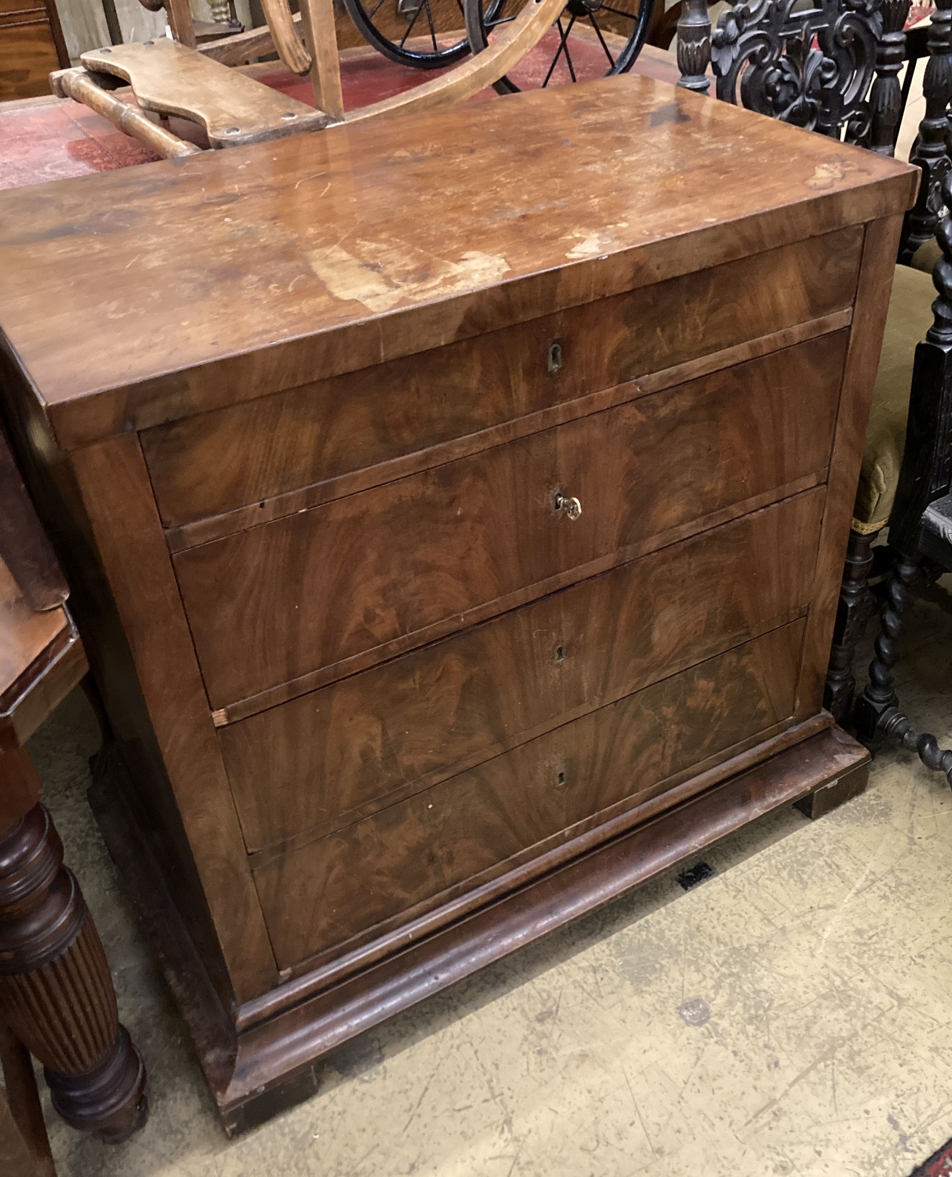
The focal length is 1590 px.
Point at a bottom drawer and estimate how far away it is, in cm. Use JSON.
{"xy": [523, 799], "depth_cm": 190.4}
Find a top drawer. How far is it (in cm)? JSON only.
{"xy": [489, 379], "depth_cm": 157.6}
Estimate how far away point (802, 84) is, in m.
1.905
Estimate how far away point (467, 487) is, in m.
1.624
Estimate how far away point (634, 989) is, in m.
2.008
